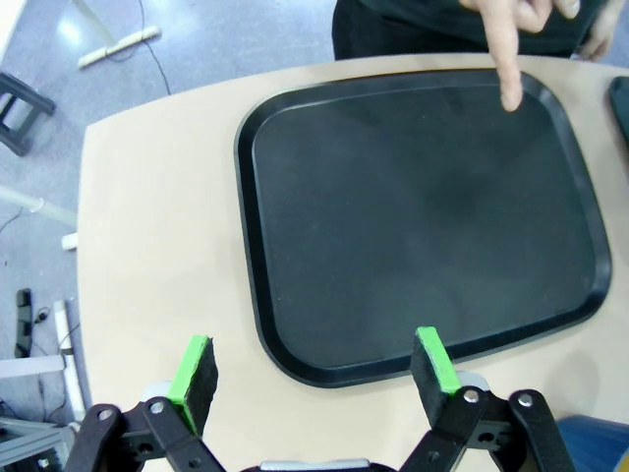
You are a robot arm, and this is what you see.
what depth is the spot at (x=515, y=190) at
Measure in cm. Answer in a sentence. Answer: The spot at (x=515, y=190) appears at a camera distance of 29.4 cm.
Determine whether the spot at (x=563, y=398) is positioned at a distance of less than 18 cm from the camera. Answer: No.
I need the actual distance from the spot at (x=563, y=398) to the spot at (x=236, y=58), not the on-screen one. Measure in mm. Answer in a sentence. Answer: As the crow flies, the spot at (x=563, y=398) to the spot at (x=236, y=58) is 1536 mm.
